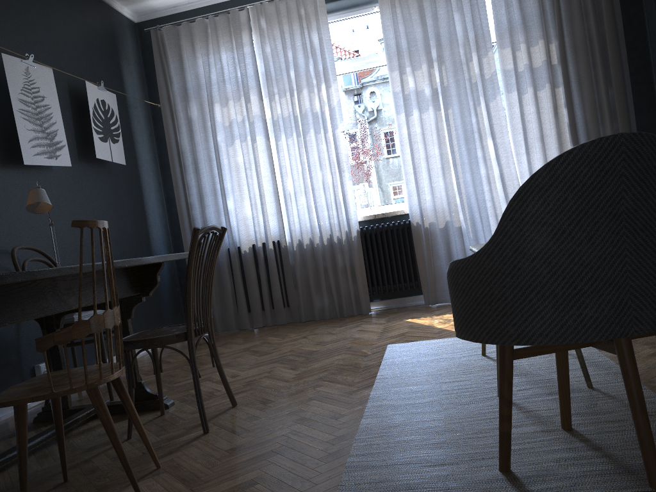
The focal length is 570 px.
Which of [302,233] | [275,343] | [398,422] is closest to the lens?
[398,422]

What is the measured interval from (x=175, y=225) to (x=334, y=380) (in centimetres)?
308

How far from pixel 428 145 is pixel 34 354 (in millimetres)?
3230

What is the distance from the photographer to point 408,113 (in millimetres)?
4667

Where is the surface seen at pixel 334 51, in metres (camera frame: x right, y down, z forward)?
(0.06, -1.86, 5.19)

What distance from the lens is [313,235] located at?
4871 mm

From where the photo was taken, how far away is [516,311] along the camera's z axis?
53.6 inches

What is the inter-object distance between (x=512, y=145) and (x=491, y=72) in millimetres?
612

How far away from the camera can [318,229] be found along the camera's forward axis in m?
4.91

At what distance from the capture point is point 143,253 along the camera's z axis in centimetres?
479

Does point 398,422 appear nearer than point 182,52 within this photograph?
Yes

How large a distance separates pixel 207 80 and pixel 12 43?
1.70 meters

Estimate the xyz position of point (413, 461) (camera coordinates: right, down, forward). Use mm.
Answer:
(249, 600, 1651)

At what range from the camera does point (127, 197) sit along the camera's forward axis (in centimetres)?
467

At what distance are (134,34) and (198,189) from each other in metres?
1.58

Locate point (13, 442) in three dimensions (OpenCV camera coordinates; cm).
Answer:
(-140, 84, 253)

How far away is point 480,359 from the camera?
271 cm

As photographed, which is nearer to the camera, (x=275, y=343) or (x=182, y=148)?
(x=275, y=343)

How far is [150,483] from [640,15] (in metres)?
4.87

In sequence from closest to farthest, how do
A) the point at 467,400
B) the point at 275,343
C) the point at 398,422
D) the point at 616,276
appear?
1. the point at 616,276
2. the point at 398,422
3. the point at 467,400
4. the point at 275,343

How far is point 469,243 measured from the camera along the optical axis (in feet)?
15.2

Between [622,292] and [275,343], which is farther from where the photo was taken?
[275,343]

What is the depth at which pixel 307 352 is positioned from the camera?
3.56 meters
